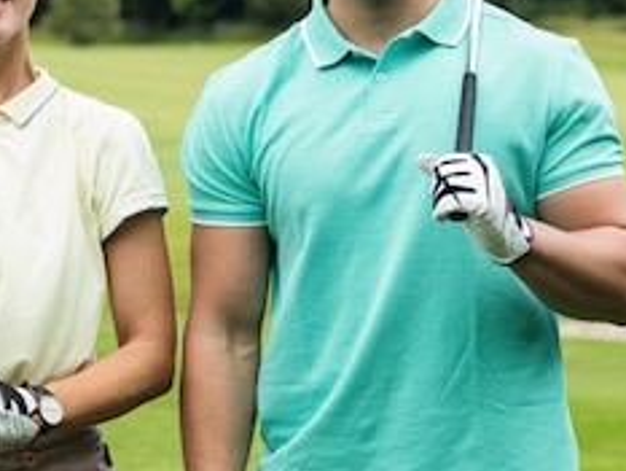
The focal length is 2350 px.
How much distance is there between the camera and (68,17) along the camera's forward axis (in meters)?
70.4

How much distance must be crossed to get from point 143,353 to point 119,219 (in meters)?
0.21

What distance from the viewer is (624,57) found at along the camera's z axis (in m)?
56.7

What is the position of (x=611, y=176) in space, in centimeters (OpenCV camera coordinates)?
(44, -9, 347)

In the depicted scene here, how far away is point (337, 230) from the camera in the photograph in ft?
11.4

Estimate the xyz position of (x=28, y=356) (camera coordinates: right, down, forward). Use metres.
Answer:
(-0.44, 0.19, 3.64)

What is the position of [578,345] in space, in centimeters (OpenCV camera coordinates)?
(195, 81, 1723)

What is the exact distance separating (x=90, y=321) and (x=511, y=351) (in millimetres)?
677

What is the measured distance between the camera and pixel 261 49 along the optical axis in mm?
3552

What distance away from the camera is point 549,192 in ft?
11.4

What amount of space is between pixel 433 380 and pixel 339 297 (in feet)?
0.61

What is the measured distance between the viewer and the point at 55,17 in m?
71.5

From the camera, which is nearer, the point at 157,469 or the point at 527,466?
the point at 527,466

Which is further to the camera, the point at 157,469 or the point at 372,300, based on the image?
the point at 157,469

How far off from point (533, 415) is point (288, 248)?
0.44 m

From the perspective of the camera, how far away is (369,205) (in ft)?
11.4

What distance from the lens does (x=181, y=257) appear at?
931 inches

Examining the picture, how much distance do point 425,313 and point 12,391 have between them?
0.62 metres

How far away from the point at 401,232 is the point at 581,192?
0.89 ft

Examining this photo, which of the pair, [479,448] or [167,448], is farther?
[167,448]

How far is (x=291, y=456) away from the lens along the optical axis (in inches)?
140
